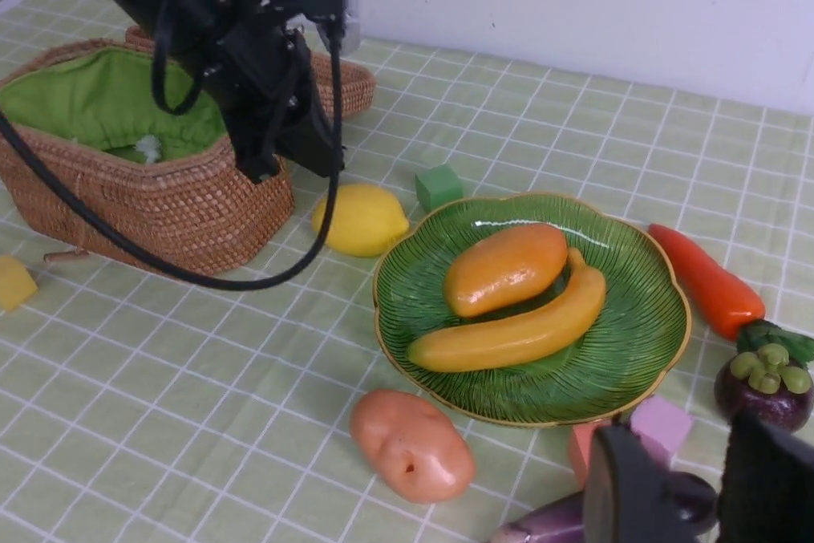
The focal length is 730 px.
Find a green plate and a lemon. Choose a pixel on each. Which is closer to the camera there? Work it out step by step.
Green plate: at (585, 383), depth ~ 57.4 cm
Lemon: at (370, 223), depth ~ 64.6 cm
Depths: 57.4 < 64.6
Closer to the camera: green plate
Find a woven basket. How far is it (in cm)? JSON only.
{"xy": [204, 217], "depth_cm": 61.4}
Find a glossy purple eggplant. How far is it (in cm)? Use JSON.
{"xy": [545, 532], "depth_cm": 46.8}
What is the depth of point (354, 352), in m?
0.608
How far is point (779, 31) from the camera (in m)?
0.719
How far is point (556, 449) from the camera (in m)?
0.541
